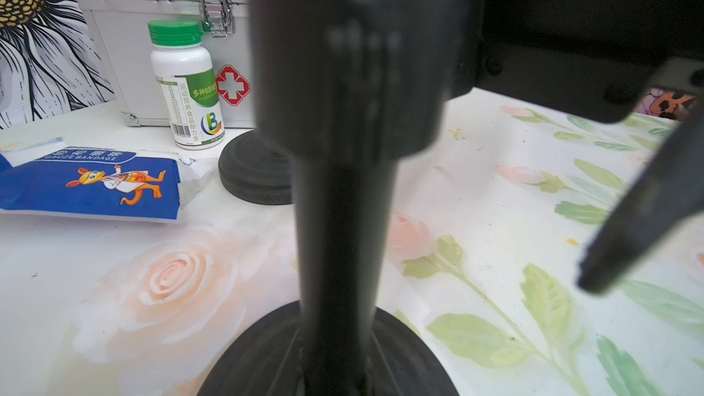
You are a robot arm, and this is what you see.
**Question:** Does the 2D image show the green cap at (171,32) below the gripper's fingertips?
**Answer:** No.

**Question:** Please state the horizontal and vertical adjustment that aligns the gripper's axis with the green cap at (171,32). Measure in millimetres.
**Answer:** Left 143 millimetres, up 94 millimetres.

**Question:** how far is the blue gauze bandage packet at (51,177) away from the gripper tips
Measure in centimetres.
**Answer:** 21.8 centimetres.

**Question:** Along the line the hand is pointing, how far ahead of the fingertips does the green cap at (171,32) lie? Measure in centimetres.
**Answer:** 20.9 centimetres.

